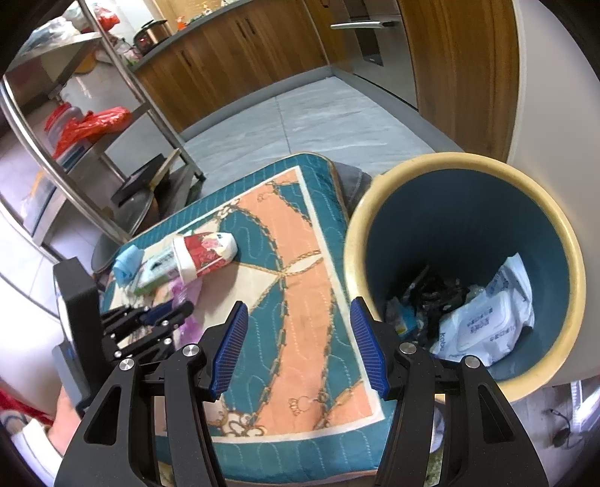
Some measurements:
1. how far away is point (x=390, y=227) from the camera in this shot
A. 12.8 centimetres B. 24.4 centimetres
B
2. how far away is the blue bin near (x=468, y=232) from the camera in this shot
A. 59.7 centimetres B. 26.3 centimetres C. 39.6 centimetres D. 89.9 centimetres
B
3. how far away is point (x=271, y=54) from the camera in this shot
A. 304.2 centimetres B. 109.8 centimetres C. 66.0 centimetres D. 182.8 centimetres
B
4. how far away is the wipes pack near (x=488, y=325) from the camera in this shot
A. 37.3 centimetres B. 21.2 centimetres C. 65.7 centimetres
B
